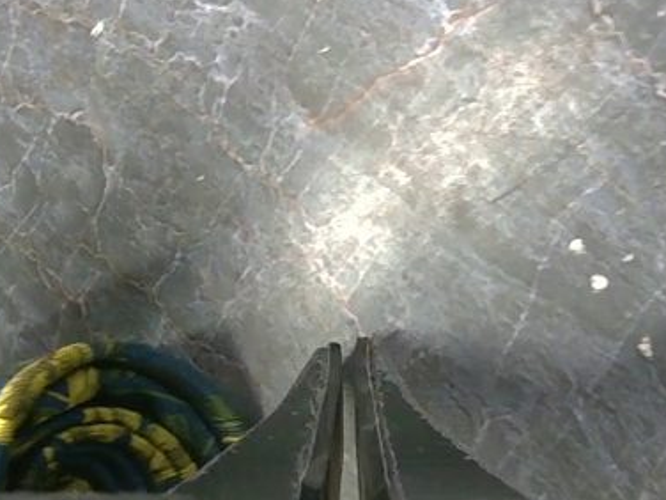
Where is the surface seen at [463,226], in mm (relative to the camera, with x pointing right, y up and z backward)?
(24, 4, -142)

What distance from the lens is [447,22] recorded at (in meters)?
0.140

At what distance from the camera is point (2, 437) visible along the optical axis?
130 mm

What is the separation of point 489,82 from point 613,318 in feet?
0.154

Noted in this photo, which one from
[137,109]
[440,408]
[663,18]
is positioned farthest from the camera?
[137,109]

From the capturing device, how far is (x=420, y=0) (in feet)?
0.465

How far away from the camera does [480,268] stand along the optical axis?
0.141m

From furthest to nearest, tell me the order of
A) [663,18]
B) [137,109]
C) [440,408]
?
[137,109] > [440,408] > [663,18]

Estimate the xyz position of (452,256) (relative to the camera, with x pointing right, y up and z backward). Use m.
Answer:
(0.023, -0.001, -0.144)

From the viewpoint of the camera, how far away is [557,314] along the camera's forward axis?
0.445 feet

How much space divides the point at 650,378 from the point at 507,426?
0.090ft

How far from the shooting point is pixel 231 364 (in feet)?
0.552

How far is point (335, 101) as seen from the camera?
0.151 meters

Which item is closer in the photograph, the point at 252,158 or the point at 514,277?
the point at 514,277

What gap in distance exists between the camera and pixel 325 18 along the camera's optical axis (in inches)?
5.93

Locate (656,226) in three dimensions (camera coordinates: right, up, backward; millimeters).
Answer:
(54, 4, -127)

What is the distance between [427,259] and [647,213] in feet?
0.132

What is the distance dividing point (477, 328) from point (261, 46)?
0.234 ft

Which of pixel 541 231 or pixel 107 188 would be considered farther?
pixel 107 188

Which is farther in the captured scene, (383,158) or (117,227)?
(117,227)

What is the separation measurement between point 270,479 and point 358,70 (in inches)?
3.51

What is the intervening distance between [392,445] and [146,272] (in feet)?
0.323

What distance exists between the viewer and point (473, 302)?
14.2 cm
